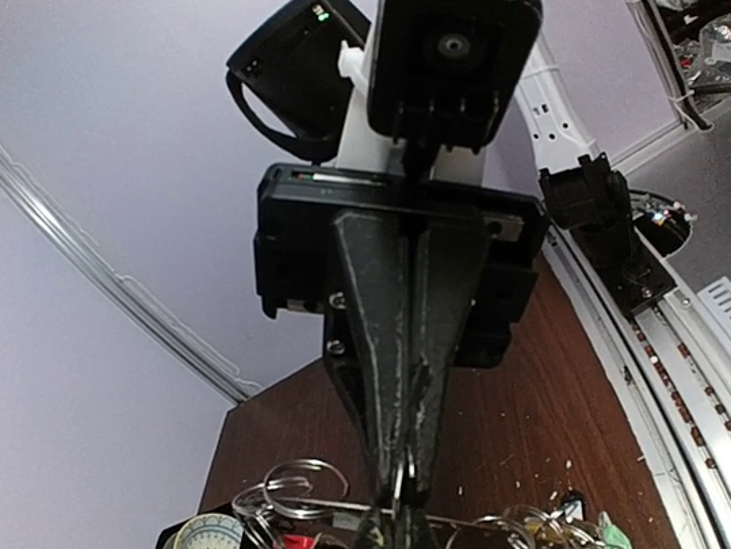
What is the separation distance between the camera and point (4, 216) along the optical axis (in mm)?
680

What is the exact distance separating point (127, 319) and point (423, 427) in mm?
885

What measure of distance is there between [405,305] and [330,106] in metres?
0.12

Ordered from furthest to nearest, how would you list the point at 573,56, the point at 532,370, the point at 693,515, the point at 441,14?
the point at 573,56 → the point at 532,370 → the point at 693,515 → the point at 441,14

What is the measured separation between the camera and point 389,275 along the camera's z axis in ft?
0.39

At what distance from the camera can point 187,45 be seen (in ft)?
1.94

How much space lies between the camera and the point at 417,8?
0.08 metres

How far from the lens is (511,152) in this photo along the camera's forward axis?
648 mm

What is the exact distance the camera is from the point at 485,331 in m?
0.17

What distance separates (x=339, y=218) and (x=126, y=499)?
0.74 metres

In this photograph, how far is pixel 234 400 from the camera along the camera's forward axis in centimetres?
94.7

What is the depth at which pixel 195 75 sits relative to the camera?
617mm

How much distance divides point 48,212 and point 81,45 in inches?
13.10

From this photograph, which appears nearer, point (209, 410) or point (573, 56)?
point (573, 56)

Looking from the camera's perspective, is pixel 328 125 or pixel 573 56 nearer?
pixel 328 125

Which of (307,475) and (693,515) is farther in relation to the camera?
(307,475)

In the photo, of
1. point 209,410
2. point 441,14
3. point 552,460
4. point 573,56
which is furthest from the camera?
point 209,410

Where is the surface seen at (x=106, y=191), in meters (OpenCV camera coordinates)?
(-0.472, -0.152, 0.730)

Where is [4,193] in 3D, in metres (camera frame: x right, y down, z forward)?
(-0.710, -0.165, 0.696)

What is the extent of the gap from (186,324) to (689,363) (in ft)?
2.83

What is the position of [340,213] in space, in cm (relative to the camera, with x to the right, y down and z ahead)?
(-0.7, -1.8, 13.1)

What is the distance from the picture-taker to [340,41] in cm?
18.0

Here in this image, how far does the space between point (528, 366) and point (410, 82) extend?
446 mm
